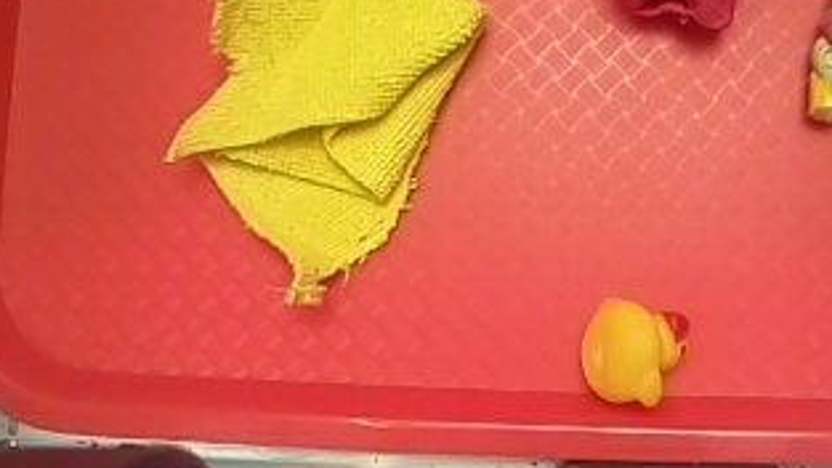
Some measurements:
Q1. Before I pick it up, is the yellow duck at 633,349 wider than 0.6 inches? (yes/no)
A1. yes

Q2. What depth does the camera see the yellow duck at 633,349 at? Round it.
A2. 0.27 meters

